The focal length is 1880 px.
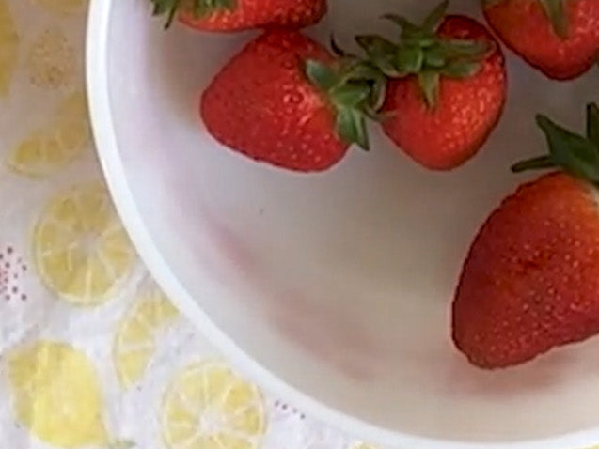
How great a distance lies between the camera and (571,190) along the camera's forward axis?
647mm

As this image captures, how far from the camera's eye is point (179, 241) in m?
0.67

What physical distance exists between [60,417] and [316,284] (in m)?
0.11

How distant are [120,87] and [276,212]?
84 mm

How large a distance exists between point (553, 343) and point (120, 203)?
6.3 inches

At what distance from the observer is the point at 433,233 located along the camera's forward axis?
28.1 inches

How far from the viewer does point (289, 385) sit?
658mm

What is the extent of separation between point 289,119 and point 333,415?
10 cm

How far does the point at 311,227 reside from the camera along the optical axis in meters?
0.71

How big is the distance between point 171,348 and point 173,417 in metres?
0.03

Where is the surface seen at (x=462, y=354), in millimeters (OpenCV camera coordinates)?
(59, 48, 692)

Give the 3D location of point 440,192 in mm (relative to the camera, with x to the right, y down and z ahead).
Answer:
(53, -12, 712)

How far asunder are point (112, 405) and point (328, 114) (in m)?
0.15

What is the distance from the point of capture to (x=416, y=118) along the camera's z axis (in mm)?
652

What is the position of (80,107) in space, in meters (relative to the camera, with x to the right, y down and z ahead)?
(-0.08, -0.04, 0.72)

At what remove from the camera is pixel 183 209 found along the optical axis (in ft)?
2.25

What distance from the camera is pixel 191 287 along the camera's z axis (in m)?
0.66

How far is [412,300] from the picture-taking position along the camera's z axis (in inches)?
28.1
